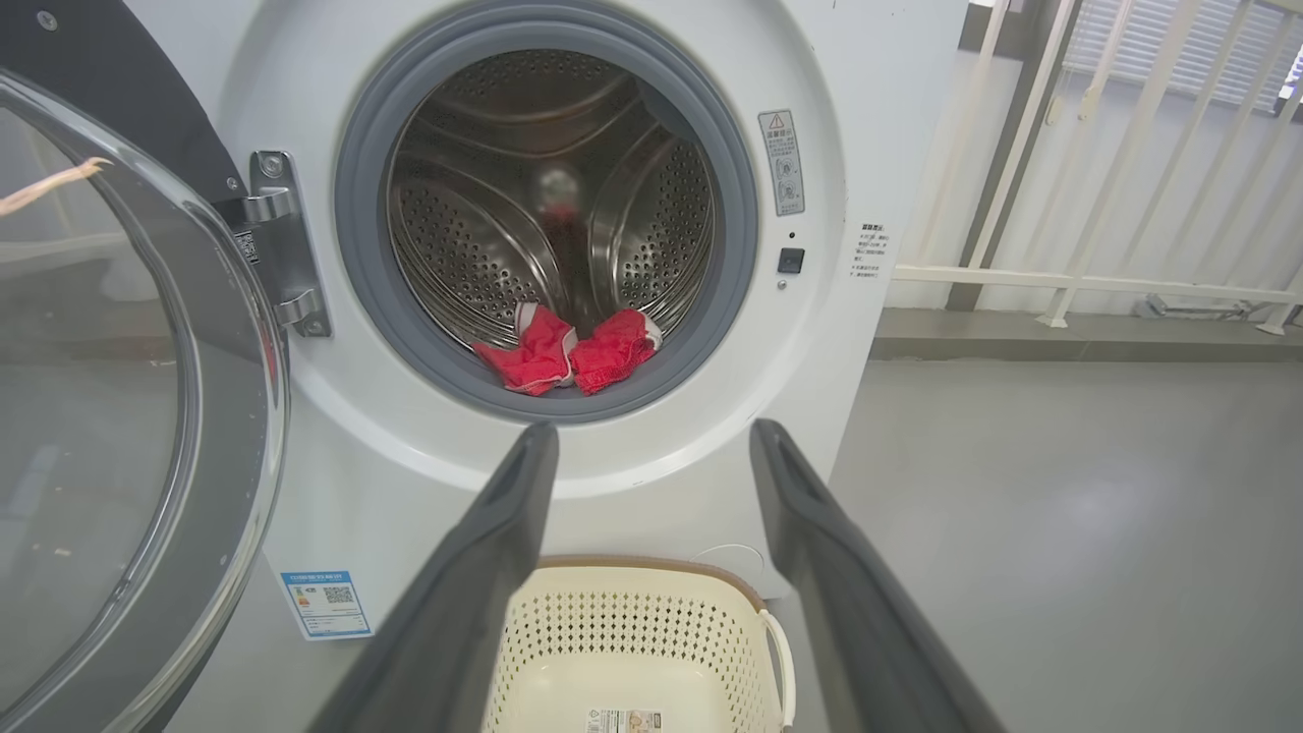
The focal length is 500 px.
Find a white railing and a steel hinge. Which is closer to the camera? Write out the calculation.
White railing: at (1137, 247), depth ≈ 150.8 cm
Steel hinge: at (269, 225), depth ≈ 32.9 cm
Comparison: 32.9 < 150.8
Closer: steel hinge
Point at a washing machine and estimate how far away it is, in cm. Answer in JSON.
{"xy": [567, 130], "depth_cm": 65.2}
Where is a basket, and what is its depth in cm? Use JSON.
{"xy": [631, 650], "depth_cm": 55.8}
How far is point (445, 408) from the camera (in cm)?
44.8
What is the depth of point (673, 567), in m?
0.526
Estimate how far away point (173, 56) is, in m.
0.284
